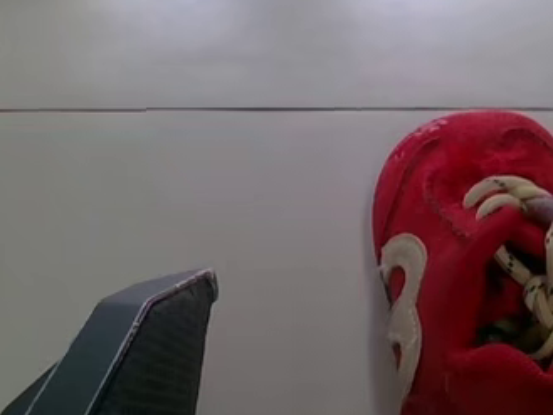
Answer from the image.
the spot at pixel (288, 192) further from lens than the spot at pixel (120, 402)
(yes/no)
Yes.
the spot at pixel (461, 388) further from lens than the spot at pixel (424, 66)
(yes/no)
No.
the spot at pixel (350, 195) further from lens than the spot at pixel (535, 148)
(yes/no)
Yes.
